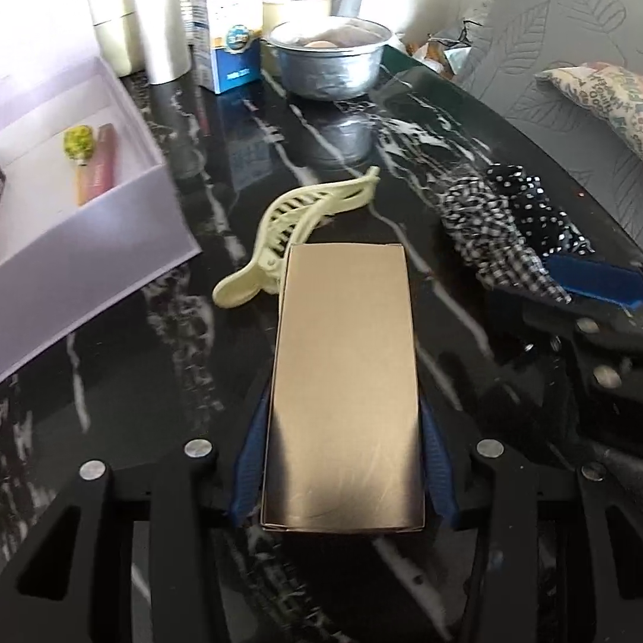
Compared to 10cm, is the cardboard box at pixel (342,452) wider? no
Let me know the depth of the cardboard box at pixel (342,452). roughly 0.094m
